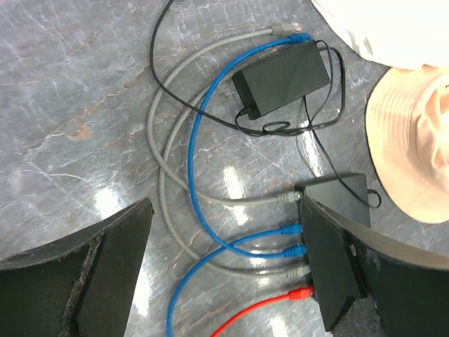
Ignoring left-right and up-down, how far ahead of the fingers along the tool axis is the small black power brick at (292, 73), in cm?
21.1 cm.
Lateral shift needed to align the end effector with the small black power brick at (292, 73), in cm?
Right: 7.7 cm.
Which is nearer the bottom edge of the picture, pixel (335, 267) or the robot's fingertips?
Pixel (335, 267).
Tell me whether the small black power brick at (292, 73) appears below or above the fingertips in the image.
Above.
